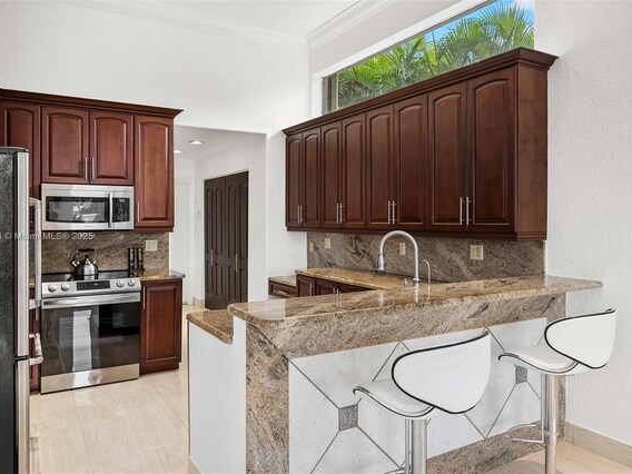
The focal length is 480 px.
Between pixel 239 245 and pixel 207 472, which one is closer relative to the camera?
pixel 207 472

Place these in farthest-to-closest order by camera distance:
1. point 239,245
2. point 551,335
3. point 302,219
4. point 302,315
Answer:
point 239,245
point 302,219
point 551,335
point 302,315

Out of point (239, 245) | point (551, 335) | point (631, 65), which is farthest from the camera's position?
point (239, 245)

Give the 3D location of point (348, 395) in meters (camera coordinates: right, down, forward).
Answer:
(0.15, 0.71, 2.17)

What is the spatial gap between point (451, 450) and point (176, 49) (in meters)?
4.21

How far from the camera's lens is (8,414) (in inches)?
90.9

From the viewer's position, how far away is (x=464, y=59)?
389cm

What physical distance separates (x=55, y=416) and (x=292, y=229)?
2861mm

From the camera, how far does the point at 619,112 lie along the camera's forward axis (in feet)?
9.10

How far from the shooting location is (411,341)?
234 centimetres

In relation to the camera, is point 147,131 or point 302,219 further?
point 302,219

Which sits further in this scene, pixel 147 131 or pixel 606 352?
pixel 147 131

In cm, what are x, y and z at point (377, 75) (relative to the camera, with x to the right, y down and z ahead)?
(61, -159, 477)

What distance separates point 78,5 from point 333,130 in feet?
8.32

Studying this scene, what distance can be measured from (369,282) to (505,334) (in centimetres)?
139

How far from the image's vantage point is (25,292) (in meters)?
2.27

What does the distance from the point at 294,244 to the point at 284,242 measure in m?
0.13

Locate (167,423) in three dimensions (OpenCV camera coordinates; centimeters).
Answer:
(-102, 127, 329)

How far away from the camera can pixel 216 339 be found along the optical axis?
2.26m

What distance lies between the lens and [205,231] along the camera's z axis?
25.0ft

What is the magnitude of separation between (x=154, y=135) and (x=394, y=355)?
10.5 feet

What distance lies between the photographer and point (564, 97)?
3.06 meters

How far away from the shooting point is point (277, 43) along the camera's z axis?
5278 mm
